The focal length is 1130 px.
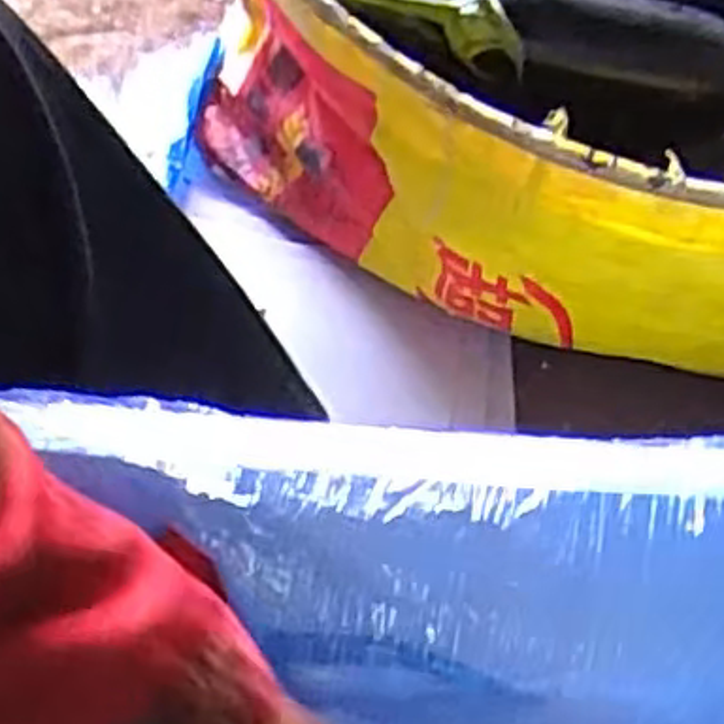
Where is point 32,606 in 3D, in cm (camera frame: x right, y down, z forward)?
(-7.6, 5.6, 25.5)

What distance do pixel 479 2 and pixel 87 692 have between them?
0.507 metres

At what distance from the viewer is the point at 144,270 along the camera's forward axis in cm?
48.4

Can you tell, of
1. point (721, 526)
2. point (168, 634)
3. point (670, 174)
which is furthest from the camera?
point (670, 174)

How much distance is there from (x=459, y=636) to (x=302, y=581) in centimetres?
5.1

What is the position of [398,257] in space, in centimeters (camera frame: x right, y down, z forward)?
(2.4, -6.5, 75.4)

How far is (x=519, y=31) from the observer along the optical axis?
2.201ft

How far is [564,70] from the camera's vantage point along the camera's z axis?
68.2 centimetres

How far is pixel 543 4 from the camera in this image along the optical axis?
66.3 cm

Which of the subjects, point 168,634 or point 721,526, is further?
point 721,526

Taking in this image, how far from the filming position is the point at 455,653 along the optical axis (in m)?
0.334

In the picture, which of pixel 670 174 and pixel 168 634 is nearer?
pixel 168 634

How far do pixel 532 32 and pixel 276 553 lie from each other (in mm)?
442

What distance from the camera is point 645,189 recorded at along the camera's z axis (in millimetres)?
606

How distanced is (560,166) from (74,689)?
0.436 meters

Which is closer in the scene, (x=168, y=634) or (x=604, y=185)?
(x=168, y=634)

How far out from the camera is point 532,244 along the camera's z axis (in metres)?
0.665

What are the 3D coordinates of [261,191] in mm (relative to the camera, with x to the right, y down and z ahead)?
(-72, -119, 844)

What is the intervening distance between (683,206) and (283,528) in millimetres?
370

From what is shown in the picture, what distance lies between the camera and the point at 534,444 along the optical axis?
361 mm

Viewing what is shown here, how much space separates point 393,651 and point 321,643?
0.073 feet

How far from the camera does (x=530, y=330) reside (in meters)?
0.748

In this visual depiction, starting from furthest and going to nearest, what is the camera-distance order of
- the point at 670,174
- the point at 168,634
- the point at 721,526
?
the point at 670,174
the point at 721,526
the point at 168,634
